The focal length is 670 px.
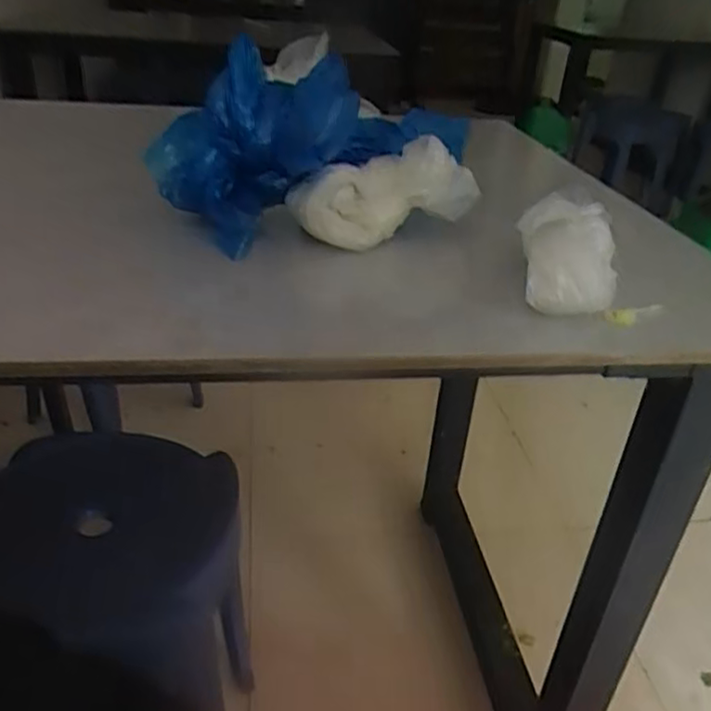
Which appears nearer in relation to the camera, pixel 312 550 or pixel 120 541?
pixel 120 541

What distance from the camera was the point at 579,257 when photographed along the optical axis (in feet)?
1.377

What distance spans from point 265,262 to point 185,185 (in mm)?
89

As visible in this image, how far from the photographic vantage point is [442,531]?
1241mm

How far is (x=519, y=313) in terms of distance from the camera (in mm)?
507

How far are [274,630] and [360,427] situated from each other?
1.558 ft

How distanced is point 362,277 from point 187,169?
0.158 meters

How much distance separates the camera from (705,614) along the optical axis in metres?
1.112

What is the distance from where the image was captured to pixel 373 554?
118.8 cm

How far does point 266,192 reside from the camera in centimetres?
51.7

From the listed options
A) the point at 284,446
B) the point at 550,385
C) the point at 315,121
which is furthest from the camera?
the point at 550,385

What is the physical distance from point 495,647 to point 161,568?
57.6 centimetres

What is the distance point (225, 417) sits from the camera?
4.920 feet

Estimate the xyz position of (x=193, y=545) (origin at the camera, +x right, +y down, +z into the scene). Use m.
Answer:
(-0.151, 0.177, 0.625)

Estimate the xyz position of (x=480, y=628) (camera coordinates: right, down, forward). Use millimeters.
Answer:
(189, 414, 1018)

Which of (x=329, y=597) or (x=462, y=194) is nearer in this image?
(x=462, y=194)

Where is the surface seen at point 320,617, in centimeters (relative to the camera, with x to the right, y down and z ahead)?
(-5.7, 43.3, 110.8)

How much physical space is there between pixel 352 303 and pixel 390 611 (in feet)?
2.452

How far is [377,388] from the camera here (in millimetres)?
1417

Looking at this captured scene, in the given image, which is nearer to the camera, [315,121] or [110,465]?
[315,121]

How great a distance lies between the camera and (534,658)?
1.054 m

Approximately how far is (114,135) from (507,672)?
882 millimetres

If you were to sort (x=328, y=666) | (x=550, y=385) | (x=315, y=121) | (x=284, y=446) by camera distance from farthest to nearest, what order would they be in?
(x=550, y=385) > (x=284, y=446) > (x=328, y=666) > (x=315, y=121)
